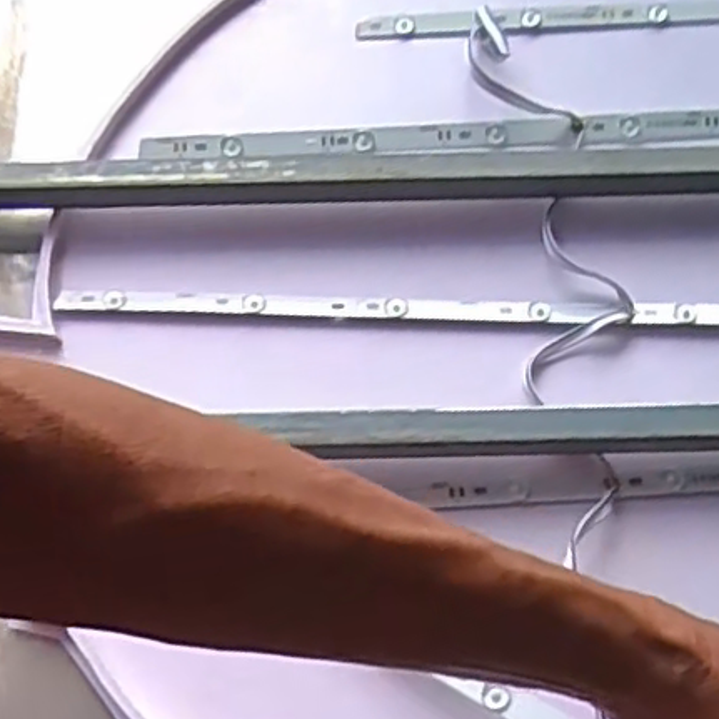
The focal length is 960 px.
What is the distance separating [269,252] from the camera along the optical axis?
1.766 ft

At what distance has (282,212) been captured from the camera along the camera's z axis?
54.3 cm

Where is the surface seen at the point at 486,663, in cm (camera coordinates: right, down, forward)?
(4.3, 10.2, 31.7)

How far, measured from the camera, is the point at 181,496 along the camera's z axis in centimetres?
27.7

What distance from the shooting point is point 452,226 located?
52.6cm

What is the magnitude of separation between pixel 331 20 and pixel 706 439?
0.339m

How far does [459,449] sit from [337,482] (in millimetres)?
171

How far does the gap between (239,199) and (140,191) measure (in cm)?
5.5

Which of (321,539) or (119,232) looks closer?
(321,539)

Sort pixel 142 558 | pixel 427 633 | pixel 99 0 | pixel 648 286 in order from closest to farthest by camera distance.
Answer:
1. pixel 142 558
2. pixel 427 633
3. pixel 648 286
4. pixel 99 0

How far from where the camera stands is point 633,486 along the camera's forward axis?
46.4 cm

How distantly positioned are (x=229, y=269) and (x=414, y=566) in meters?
0.280

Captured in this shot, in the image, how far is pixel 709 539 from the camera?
45.1 cm

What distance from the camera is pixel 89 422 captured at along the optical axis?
0.897 ft

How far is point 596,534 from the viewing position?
44.9cm

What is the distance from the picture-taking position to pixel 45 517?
0.872 ft

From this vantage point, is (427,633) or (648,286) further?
(648,286)

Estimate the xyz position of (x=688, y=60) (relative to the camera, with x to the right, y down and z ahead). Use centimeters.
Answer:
(19.9, -18.0, 57.3)

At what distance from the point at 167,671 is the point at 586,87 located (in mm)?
412

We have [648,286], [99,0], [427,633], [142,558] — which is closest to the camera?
[142,558]

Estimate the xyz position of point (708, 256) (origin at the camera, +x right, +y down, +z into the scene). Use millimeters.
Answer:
(190, -56, 512)

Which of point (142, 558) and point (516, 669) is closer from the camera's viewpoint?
point (142, 558)

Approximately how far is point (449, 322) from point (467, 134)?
0.119 meters
